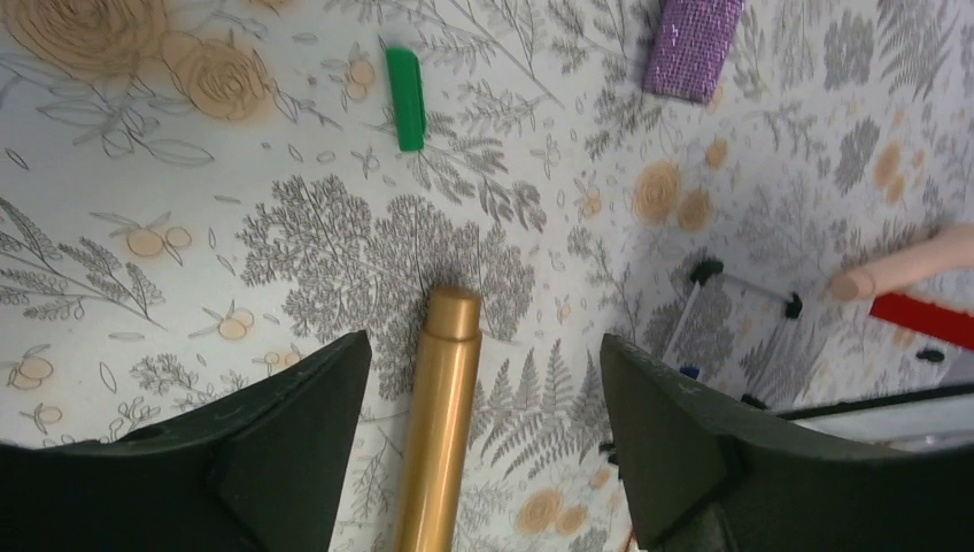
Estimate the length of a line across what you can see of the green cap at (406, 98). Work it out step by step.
True size ≈ 4.2 cm
Endpoints: (400, 46), (414, 152)
Size in the image = √((414 - 400)² + (152 - 46)²) = 107 px
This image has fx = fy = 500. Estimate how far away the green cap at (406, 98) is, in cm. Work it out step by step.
Distance from the camera = focal length · true size / size in the image = 500 · 4.2 / 107 = 19.6 cm
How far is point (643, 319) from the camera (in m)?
0.342
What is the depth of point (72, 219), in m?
0.171
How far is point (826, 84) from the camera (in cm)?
35.6
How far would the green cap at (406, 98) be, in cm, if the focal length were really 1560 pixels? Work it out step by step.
Distance from the camera = focal length · true size / size in the image = 1560 · 4.2 / 107 = 61.2 cm
